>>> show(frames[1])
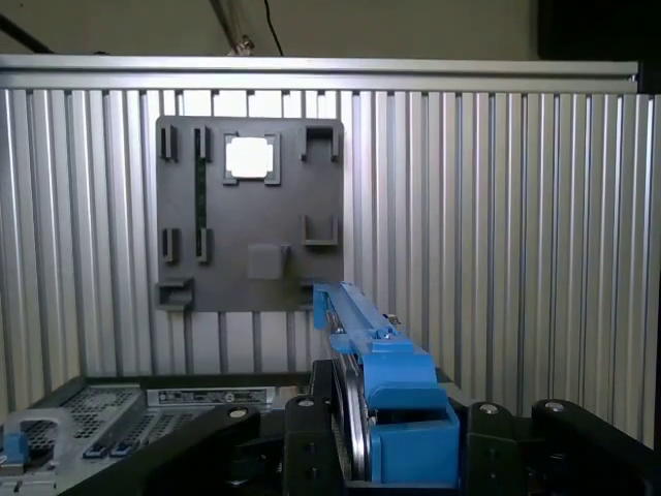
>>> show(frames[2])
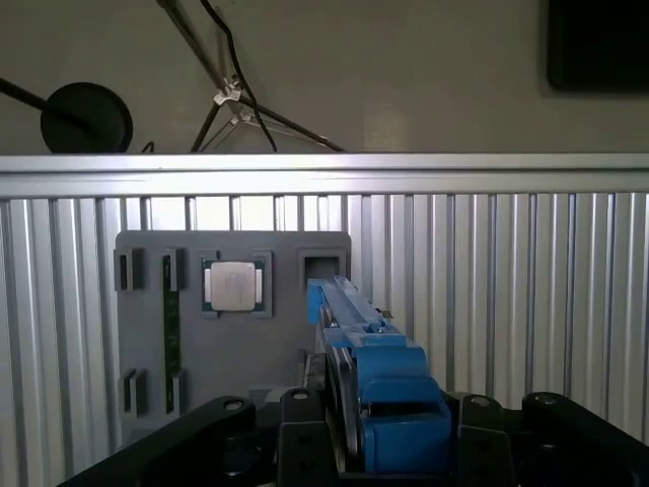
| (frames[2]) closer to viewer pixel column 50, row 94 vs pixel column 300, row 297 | Pixel column 300, row 297 |
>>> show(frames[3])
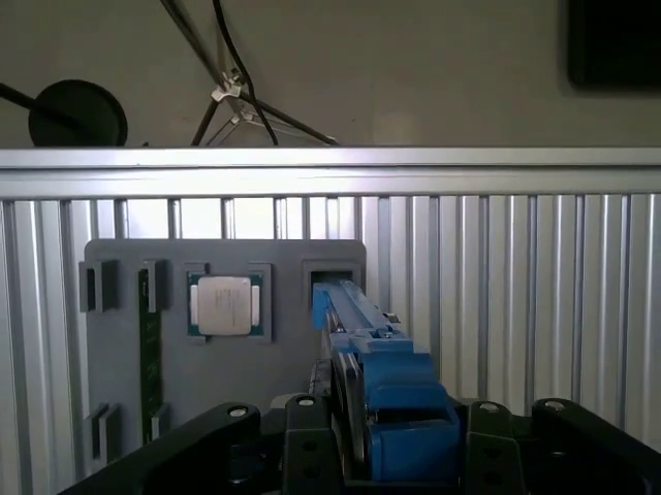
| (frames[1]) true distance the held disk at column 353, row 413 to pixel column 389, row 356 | 2 centimetres |
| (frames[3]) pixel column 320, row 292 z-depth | 23 centimetres |
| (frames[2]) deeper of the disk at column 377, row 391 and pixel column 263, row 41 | Pixel column 263, row 41 |
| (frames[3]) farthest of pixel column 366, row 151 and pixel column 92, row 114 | Pixel column 92, row 114 |
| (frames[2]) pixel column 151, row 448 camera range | 9 centimetres |
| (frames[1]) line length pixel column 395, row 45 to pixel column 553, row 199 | 102 centimetres |
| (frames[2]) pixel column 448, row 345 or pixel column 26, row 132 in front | Pixel column 448, row 345 |
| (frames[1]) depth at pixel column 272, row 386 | 46 centimetres |
